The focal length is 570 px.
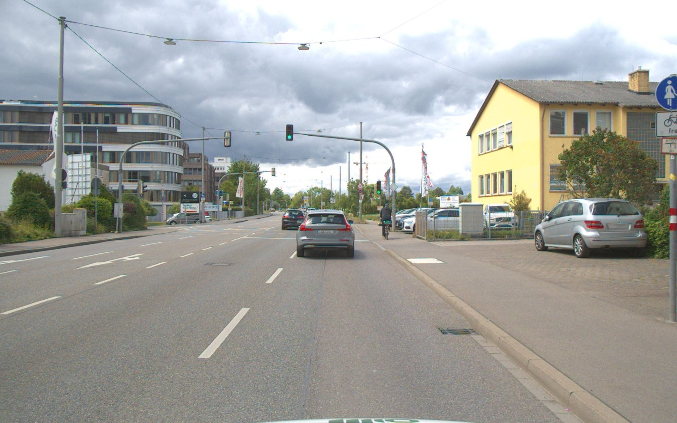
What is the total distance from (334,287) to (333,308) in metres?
2.47

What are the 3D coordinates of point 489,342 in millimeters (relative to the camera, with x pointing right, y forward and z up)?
(1756, 6879, -1551)

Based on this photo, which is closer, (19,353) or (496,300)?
(19,353)

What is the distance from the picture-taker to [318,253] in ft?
57.0

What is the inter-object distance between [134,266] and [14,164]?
52.0 metres

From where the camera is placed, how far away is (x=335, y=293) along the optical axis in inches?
425

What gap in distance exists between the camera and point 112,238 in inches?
1241

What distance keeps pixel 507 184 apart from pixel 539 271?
30.0 meters

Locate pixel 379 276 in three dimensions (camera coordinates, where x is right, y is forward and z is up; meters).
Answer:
(0.86, 13.76, -1.57)

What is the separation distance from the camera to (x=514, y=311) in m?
8.24

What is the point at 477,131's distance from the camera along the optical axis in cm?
4854

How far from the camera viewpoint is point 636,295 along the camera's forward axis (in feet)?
30.3

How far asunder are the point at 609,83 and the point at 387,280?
38.1m

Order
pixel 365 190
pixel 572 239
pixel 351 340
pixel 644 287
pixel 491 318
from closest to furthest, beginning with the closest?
pixel 351 340, pixel 491 318, pixel 644 287, pixel 572 239, pixel 365 190

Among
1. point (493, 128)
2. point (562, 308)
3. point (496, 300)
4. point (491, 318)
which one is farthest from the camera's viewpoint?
point (493, 128)

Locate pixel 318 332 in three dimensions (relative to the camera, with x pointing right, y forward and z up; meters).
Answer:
(-0.33, 7.34, -1.53)

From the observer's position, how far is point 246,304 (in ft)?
31.2

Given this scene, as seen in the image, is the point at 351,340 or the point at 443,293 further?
the point at 443,293

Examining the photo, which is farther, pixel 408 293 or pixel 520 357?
pixel 408 293

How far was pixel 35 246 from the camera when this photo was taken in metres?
24.3

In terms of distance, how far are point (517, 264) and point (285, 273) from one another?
19.9 ft

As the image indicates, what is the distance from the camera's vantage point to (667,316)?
7604 millimetres

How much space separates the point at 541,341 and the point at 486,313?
1692mm
